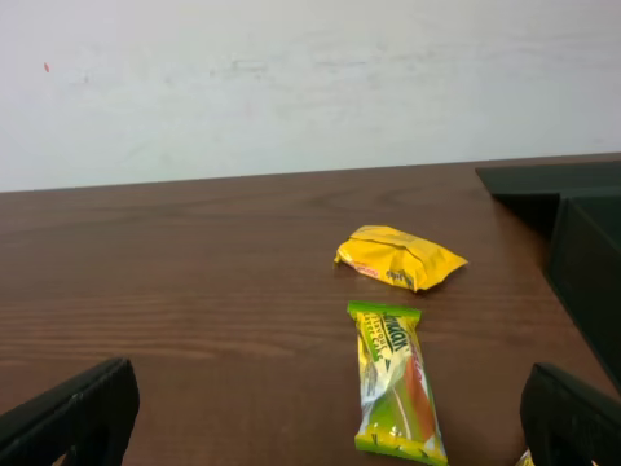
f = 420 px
[request] Which of the spot at pixel (31, 231) and the spot at pixel (21, 438) is the camera farther from? Tell me briefly.
[reply] the spot at pixel (31, 231)
[request] what is distance of the spot at pixel (49, 57) to the camera
[inches] Tell me briefly.
[reply] Looks like 23.9 inches.
[request] Looking at this photo, is the spot at pixel (258, 233) or the spot at pixel (344, 337) farther from where the picture was taken? Tell me briefly.
[reply] It would be the spot at pixel (258, 233).
